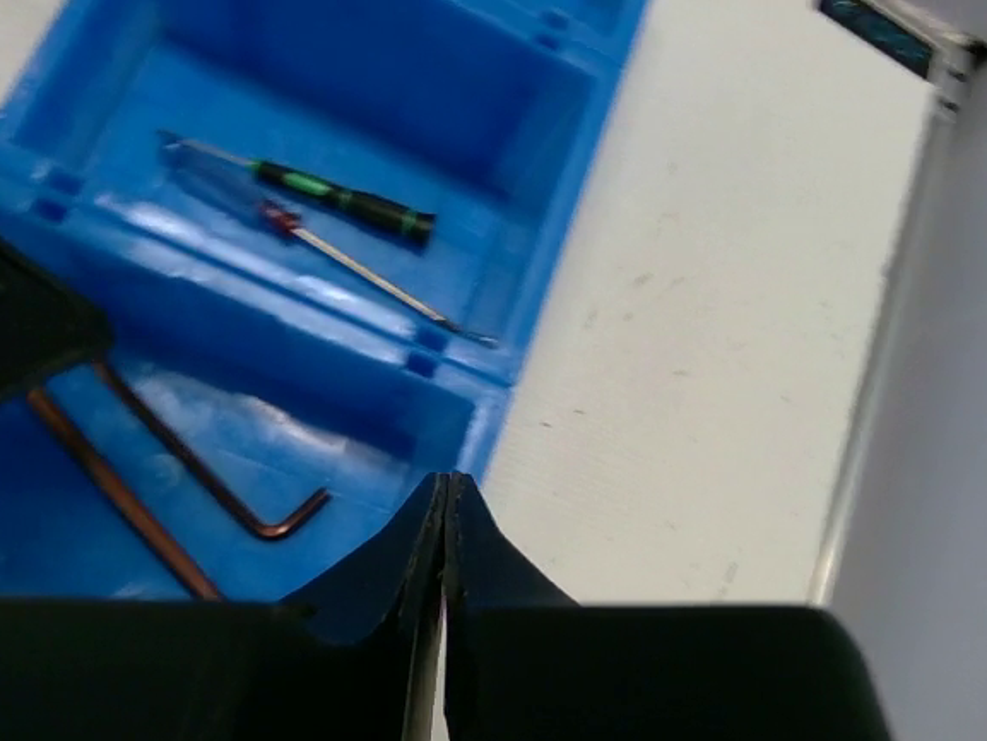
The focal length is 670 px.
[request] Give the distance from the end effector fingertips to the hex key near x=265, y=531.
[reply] I estimate 8.0 inches.
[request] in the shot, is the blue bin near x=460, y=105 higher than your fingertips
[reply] Yes.
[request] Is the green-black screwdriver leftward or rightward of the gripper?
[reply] Should be left.
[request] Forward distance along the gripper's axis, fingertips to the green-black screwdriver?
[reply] Still 8.7 inches.
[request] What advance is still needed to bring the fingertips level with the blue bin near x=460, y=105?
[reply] Approximately 9.7 inches.
